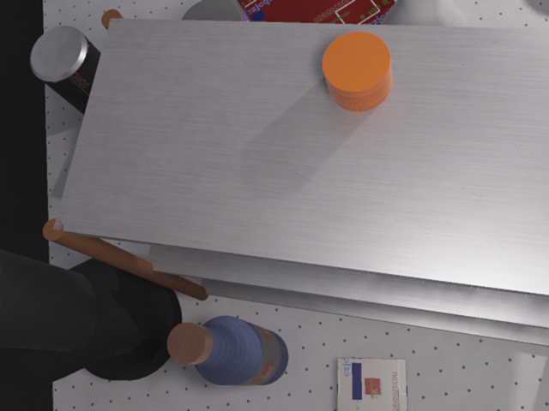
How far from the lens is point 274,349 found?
1.913 feet

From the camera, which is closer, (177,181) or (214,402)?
(177,181)

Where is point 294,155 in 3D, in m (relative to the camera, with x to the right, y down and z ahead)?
(0.013, -0.032, 0.381)

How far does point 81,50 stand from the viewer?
0.691 metres

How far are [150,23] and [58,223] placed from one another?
159 millimetres

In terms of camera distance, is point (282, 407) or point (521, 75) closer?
point (521, 75)

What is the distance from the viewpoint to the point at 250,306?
2.207 ft

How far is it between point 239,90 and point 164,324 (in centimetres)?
33.9

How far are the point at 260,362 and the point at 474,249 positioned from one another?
10.22 inches

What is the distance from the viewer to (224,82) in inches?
16.08

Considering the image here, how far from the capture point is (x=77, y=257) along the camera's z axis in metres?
0.739

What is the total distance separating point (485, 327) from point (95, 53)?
0.539m

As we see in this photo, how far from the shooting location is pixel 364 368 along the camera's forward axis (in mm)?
601

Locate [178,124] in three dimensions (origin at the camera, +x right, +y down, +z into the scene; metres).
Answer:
(-0.065, -0.055, 0.407)

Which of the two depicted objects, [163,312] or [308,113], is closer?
[308,113]

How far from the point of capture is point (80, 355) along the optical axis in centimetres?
56.4

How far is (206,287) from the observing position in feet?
2.232
